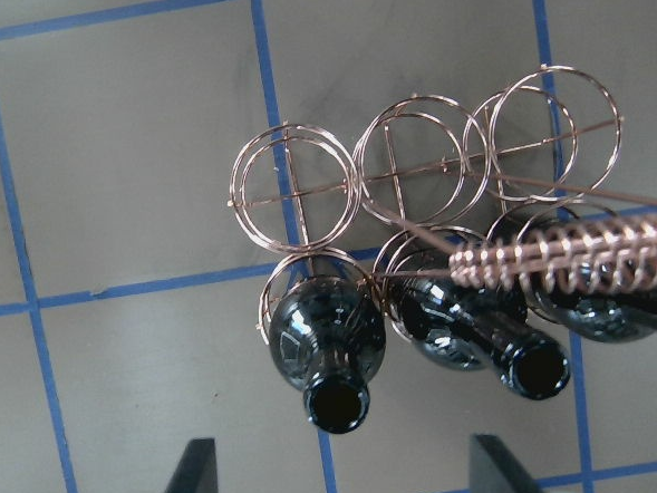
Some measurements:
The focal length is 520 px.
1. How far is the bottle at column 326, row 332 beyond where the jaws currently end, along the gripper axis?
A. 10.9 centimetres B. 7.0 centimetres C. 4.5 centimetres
A
